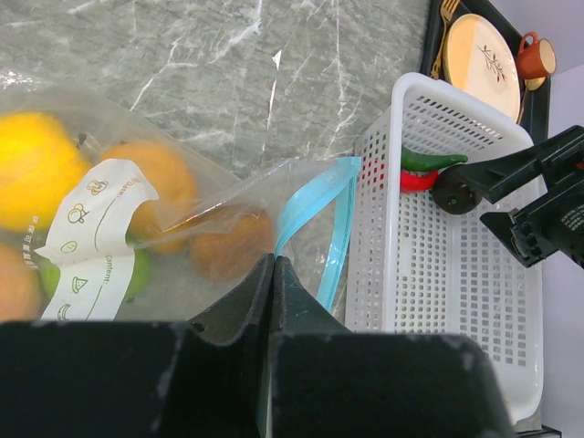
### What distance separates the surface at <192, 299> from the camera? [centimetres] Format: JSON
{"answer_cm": 32.0}

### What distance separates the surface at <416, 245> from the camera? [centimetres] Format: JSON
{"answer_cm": 47.5}

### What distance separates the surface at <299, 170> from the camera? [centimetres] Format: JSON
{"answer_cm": 38.9}

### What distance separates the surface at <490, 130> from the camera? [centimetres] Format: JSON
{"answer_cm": 44.0}

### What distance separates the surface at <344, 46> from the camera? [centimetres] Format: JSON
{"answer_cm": 45.0}

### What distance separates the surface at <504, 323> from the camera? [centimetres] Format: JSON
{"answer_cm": 45.1}

